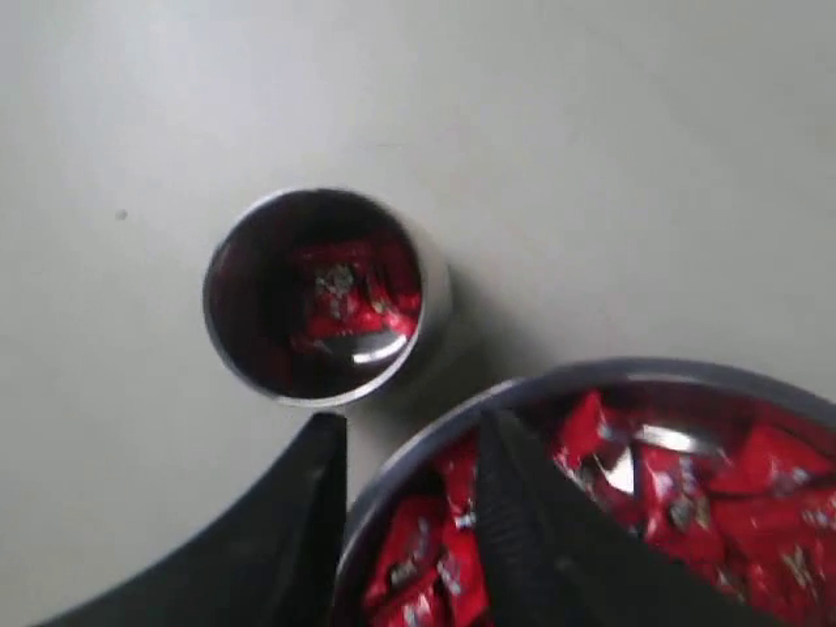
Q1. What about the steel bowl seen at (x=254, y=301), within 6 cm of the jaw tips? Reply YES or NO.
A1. NO.

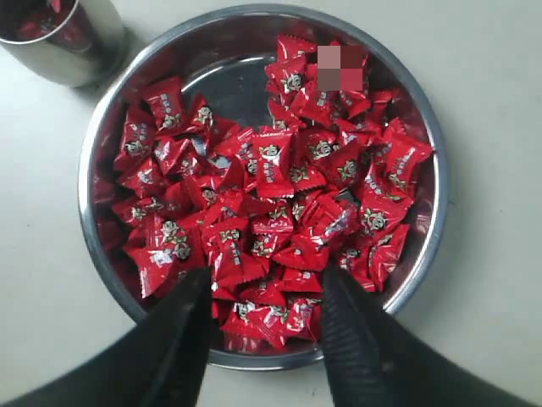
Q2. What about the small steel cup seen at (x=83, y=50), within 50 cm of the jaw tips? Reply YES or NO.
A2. YES.

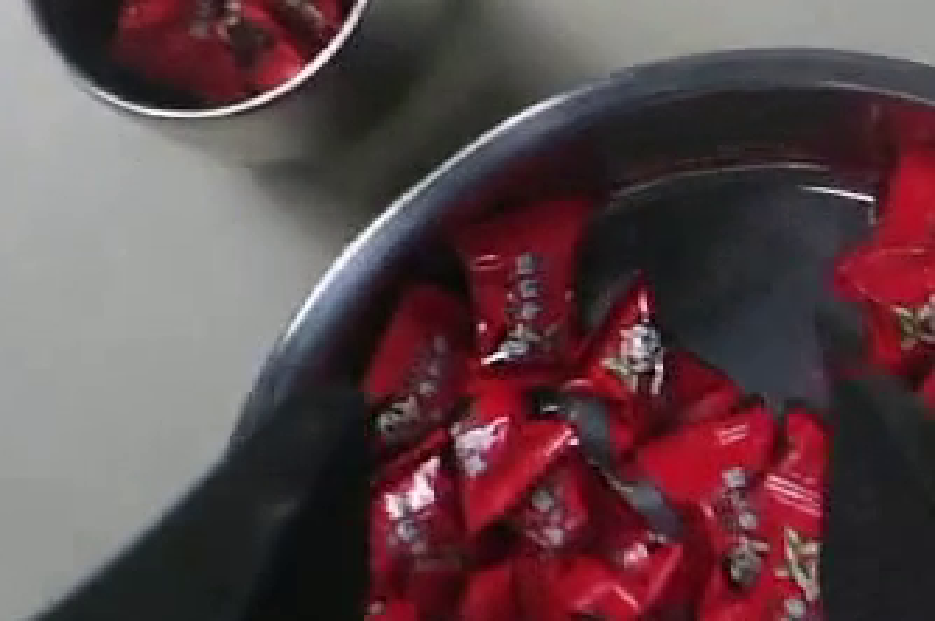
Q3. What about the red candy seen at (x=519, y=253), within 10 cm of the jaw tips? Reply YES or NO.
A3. NO.

